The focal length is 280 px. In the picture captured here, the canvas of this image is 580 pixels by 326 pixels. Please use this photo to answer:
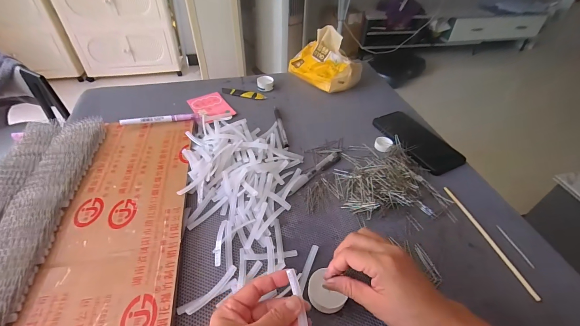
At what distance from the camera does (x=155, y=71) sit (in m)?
2.161

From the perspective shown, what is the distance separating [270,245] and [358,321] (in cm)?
12.8

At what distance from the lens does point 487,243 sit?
36.5 centimetres

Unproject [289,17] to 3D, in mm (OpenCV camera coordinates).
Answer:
(-1, -1010, 1904)

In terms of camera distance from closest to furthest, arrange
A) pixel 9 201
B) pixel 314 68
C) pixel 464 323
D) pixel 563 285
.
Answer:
pixel 464 323
pixel 563 285
pixel 9 201
pixel 314 68

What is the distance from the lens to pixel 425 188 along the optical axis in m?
0.424

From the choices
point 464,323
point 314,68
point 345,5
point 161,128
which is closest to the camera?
point 464,323

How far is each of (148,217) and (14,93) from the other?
41.23 inches

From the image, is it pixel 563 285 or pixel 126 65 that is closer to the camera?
pixel 563 285

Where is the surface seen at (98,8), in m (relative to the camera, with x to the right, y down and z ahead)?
(-1.265, -1.019, 1.813)

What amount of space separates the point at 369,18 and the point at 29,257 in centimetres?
250.6

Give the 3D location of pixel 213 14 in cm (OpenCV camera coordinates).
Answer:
(-68.4, -133.0, 245.3)

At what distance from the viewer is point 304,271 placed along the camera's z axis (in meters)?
0.326

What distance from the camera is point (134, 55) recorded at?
2064 millimetres

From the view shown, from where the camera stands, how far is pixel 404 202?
38.6cm

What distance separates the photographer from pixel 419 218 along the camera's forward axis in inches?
15.29

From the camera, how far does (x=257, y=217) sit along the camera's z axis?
37.4cm

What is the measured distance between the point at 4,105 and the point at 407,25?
8.500 feet

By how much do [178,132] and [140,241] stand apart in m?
0.213

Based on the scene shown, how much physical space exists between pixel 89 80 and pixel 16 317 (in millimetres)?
2338

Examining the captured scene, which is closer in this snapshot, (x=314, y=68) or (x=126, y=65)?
(x=314, y=68)

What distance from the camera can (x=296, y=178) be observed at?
16.77 inches

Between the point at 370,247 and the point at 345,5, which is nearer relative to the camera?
the point at 370,247
